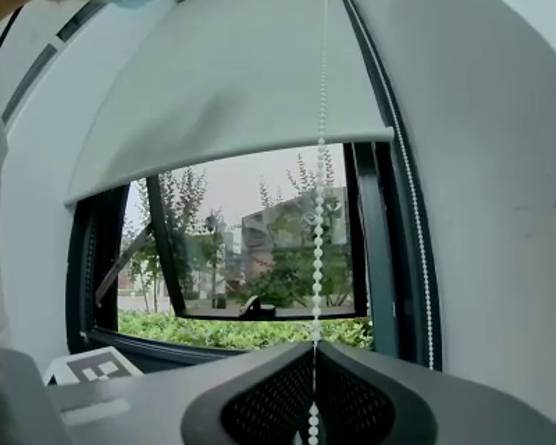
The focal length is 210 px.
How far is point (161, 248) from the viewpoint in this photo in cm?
69.9

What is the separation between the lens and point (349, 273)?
55.0cm

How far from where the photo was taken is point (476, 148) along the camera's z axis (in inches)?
4.84

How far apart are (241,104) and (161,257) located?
58.3 centimetres

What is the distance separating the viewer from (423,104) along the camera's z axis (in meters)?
0.21

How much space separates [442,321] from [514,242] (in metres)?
0.15

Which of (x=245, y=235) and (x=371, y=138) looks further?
(x=245, y=235)

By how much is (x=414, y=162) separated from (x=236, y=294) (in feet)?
2.00

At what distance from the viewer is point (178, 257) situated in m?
0.71

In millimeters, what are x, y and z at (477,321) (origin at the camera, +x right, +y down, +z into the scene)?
(175, 87, 122)

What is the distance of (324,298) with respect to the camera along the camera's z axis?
58.5 cm

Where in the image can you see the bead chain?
(319, 192)

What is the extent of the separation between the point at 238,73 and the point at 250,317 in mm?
653

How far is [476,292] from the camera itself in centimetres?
12.8

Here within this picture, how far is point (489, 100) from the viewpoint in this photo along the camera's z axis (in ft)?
0.31

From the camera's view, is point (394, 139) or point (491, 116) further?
point (394, 139)

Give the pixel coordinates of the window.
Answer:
(242, 248)

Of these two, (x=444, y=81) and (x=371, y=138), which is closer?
(x=444, y=81)

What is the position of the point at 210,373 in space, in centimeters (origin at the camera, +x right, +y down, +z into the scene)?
(-2.7, 5.3, 6.5)
